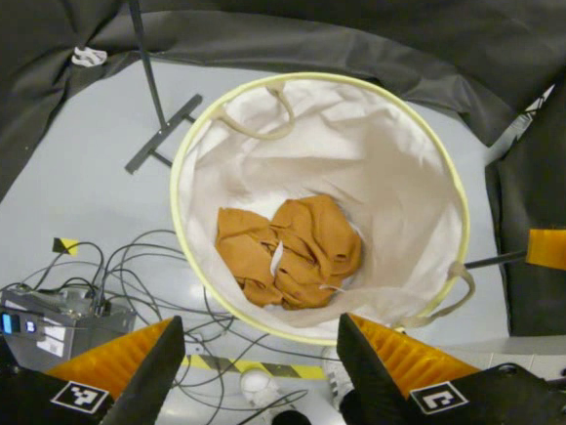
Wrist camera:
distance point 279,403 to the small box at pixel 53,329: 49.2 centimeters
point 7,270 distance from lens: 53.3 centimeters
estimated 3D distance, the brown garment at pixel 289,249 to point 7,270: 70.6 centimeters
